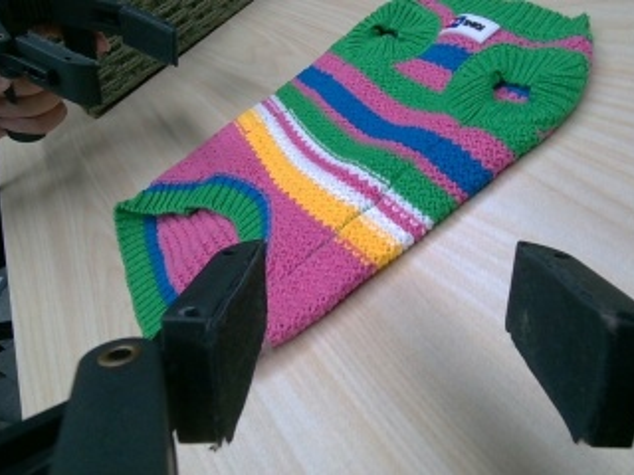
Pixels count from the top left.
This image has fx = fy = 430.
In this image, the depth of the sweater near [383, 149] is roughly 20.4 cm.
The estimated depth of pixel [595, 426] from the camera is 6.7 cm.
In terms of distance to the camera, between pixel [185, 143] and pixel [516, 390] the larger belongs to pixel [185, 143].
Judging by eye, pixel [579, 248] is 14.9 cm from the camera.
